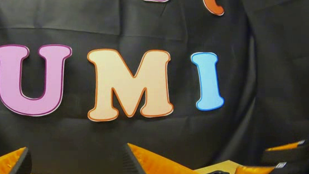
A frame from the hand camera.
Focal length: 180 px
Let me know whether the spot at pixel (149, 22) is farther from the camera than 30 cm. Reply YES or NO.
YES.
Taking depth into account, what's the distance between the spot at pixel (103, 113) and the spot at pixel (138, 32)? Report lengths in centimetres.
Approximately 39.5 cm.
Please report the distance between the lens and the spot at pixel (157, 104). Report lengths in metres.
Approximately 0.709 m.
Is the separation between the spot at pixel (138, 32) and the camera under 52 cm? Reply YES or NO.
NO.
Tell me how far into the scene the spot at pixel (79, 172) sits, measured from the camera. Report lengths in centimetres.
Approximately 60.8 cm.
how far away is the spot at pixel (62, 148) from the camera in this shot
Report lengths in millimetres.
Approximately 574 mm.
